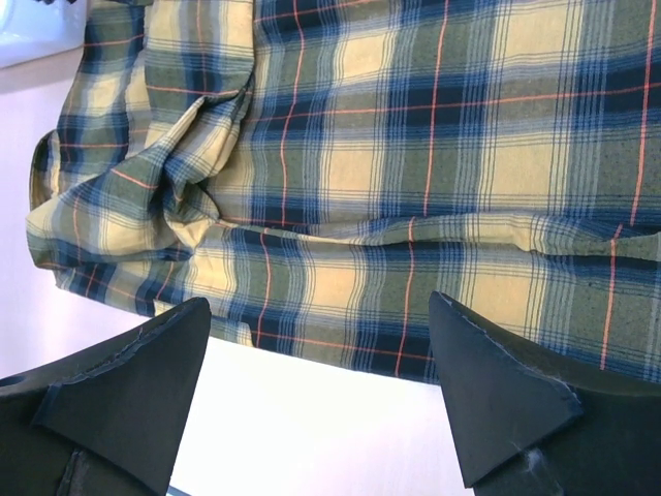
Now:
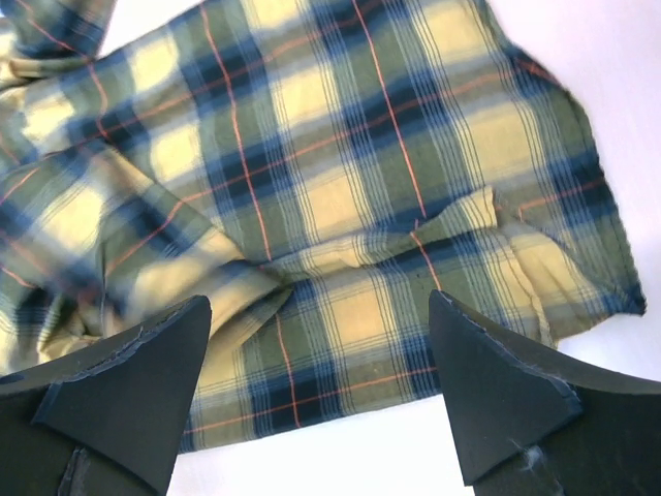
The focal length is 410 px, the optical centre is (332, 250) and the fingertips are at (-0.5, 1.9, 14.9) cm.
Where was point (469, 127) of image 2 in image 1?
out of view
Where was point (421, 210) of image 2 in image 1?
[631, 215]
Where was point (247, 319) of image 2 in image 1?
[379, 257]
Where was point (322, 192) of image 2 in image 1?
[514, 154]
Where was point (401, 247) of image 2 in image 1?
[589, 250]
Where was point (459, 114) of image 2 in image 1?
out of view
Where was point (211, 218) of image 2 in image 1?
[375, 138]
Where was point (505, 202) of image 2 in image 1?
out of view
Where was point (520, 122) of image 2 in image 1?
out of view
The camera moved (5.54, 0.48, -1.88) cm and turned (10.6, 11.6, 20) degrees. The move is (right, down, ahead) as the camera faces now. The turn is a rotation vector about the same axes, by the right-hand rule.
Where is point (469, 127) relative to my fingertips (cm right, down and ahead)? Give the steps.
In image 1: out of view, so can't triangulate
Estimated depth ≈ 30.6 cm
Right of the camera = (x - centre x) · depth / focal length = (469 - 332) · 30.6 / 410 = 10.2 cm
Down from the camera = (y - centre y) · depth / focal length = (127 - 250) · 30.6 / 410 = -9.2 cm
From the fingertips = (right, down, depth) - fingertips = (10.2, -9.2, 30.6) - (-0.5, 1.9, 14.9) = (10.7, -11.1, 15.7) cm
Is that point where the fingertips would close? no
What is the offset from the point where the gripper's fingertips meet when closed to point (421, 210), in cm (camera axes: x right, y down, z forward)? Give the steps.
In image 1: (631, 215)
Lens distortion: small
With the camera's turn undone = (631, 215) rotated by (-10.6, -11.6, -20) degrees = (503, 215)
Shift in x = 503 - 421 = 82 px
Pixels from centre = 503 - 332 = 171 px
Depth = (focal length · move right - pixels from centre · move ahead) / shift = (410 · 5.54 - 171 · (-1.88)) / 82 = (2271.4 - (-321.48)) / 82 = 2592.88 / 82 = 31.6 cm
Right of the camera = (x - centre x) · depth / focal length = (421 - 332) · 31.6 / 410 = 6.9 cm
Down from the camera = (y - centre y) · depth / focal length = (210 - 250) · 31.6 / 410 = -3.1 cm
From the fingertips = (right, down, depth) - fingertips = (6.9, -3.1, 31.6) - (-0.5, 1.9, 14.9) = (7.4, -5.0, 16.7) cm
Is that point where the fingertips would close? no
